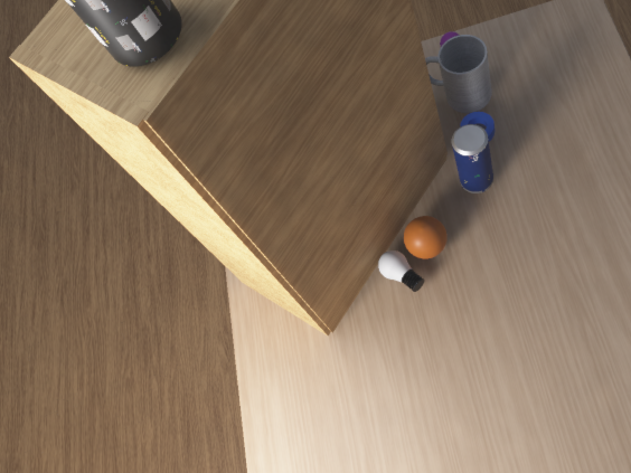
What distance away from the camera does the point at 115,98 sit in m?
0.64

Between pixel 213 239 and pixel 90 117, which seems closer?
pixel 90 117

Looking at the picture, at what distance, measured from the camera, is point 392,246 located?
1207 mm

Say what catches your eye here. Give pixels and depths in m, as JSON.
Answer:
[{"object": "can", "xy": [472, 158], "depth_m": 1.095}, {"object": "mug", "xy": [467, 85], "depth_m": 1.193}, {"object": "bulb", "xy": [399, 270], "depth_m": 1.146}, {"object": "ball", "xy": [425, 237], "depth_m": 1.128}]

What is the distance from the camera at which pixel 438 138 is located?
1169 millimetres

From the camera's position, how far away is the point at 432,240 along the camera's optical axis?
1.13 metres

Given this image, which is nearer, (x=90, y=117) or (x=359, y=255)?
(x=90, y=117)

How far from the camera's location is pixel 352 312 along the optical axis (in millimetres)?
1180

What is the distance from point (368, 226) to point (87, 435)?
1.31 meters

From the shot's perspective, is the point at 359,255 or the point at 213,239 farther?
the point at 359,255

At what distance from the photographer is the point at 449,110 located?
127.9cm

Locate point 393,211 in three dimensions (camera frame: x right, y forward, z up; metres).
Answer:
(0.120, 1.155, 0.038)

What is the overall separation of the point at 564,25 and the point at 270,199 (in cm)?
73.0

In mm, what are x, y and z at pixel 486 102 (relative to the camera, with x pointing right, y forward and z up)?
(288, 1255, 227)

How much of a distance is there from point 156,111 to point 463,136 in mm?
591

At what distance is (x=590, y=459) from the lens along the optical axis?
1.01m

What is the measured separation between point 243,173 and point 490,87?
0.63 m

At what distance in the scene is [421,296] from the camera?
45.66 inches
